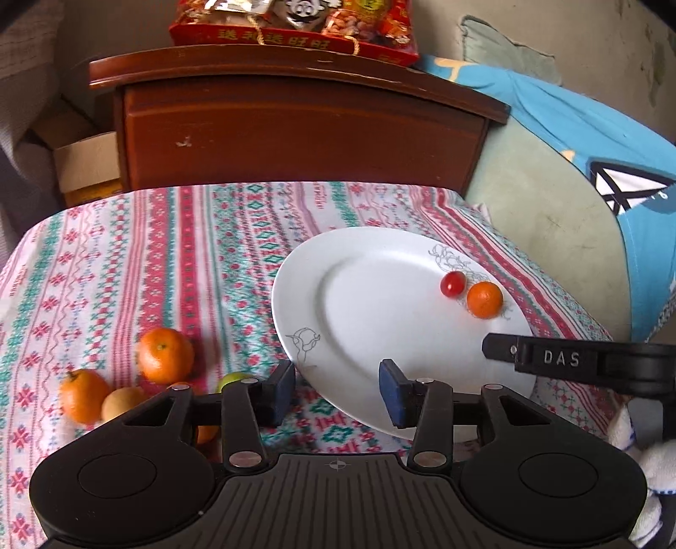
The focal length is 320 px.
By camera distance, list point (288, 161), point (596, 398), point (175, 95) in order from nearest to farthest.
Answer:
point (596, 398)
point (175, 95)
point (288, 161)

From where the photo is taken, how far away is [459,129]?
1.147 ft

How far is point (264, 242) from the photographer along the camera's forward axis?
263mm

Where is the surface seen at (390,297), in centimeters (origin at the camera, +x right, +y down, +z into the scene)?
(3.6, 0.3, 21.7)

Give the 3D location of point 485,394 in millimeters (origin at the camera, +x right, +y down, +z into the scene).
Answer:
(46, 32, 87)

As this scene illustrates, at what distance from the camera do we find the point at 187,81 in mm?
215

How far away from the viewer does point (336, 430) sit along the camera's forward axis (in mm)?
156

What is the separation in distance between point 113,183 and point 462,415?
19.41 inches

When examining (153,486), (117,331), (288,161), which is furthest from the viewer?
(288,161)

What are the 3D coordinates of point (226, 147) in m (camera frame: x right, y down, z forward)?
(-0.112, -0.145, 0.277)

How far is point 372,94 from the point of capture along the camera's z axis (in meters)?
0.29

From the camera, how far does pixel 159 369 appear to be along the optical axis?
0.473 feet

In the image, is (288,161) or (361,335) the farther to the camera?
(288,161)

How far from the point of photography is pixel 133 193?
249mm

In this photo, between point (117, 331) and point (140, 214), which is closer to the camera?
point (117, 331)

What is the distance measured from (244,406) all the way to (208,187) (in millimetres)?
260

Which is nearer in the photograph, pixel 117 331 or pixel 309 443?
pixel 309 443

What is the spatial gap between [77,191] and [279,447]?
0.46 meters

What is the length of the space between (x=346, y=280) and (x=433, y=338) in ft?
0.23

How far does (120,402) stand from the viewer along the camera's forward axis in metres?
0.12

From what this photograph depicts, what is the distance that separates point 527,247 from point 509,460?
38.3 centimetres

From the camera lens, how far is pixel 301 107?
27.4 centimetres

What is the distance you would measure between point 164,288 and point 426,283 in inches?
7.82
